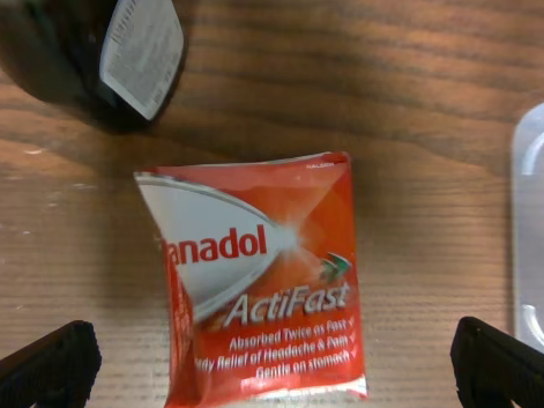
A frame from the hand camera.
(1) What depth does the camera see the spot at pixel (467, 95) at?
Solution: 0.159 meters
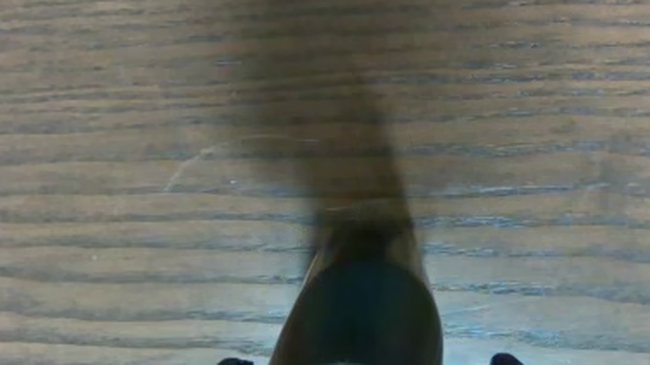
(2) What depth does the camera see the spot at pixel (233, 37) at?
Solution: 0.171 meters
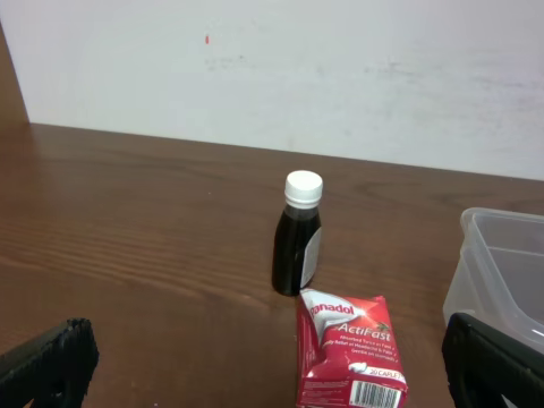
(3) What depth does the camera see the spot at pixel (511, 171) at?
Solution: 0.584 meters
